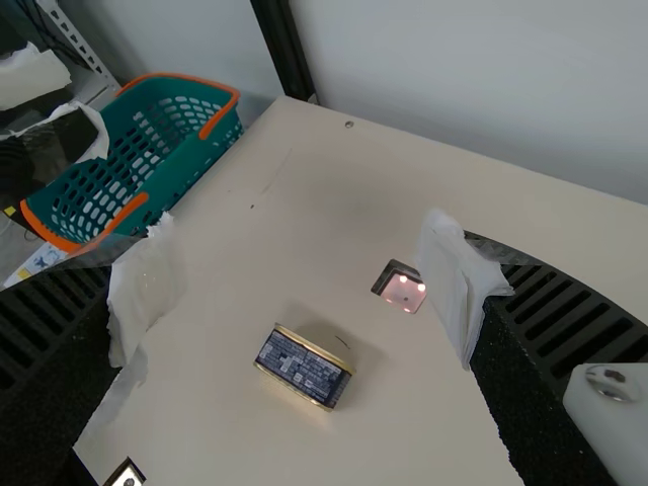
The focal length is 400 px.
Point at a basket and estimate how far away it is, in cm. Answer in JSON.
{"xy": [172, 124], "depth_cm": 84.7}
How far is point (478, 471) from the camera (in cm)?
36.2
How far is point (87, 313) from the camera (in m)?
0.078
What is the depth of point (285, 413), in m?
0.432
